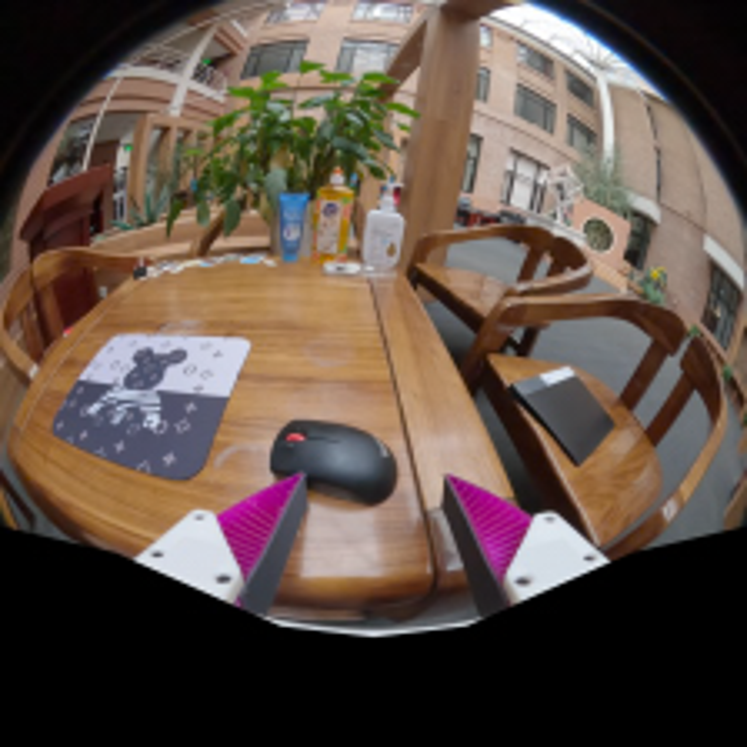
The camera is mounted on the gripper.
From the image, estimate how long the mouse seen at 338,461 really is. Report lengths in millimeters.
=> About 92 mm.
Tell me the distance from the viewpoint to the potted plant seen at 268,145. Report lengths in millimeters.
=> About 751 mm.
